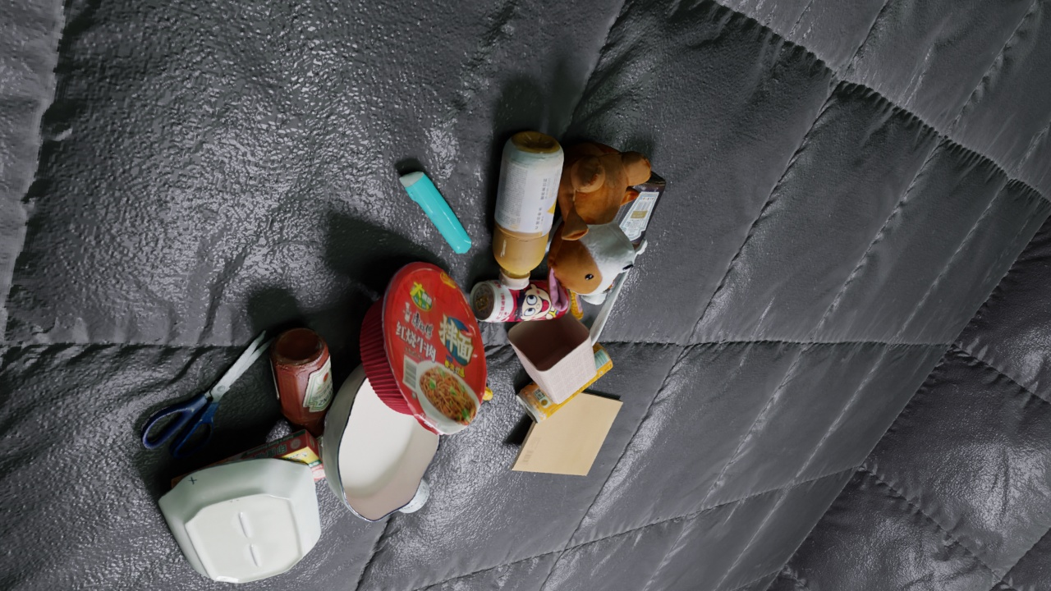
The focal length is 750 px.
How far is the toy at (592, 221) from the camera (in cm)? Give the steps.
Edge pixels: (610, 147), (586, 299)
Actual size across the view: about 18.5 cm
Size in pixels = sqrt((610 - 586)^2 + (299 - 147)^2) = 154 px
Distance = focal length * actual size / size in pixels = 750 * 18.5 / 154 = 90.1 cm
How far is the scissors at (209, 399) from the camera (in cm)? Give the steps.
Edge pixels: (141, 440), (273, 339)
Actual size across the view: about 17.7 cm
Size in pixels = sqrt((273 - 141)^2 + (440 - 339)^2) = 166 px
Distance = focal length * actual size / size in pixels = 750 * 17.7 / 166 = 80.0 cm
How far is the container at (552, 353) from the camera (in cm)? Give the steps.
Edge pixels: (518, 322), (569, 397)
Actual size across the view: about 12.6 cm
Size in pixels = sqrt((569 - 518)^2 + (397 - 322)^2) = 91 px
Distance = focal length * actual size / size in pixels = 750 * 12.6 / 91 = 103.8 cm
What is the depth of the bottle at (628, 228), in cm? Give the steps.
Edge pixels: (665, 184), (580, 295)
Actual size across the view: about 19.0 cm
Size in pixels = sqrt((665 - 580)^2 + (295 - 184)^2) = 140 px
Distance = focal length * actual size / size in pixels = 750 * 19.0 / 140 = 101.8 cm
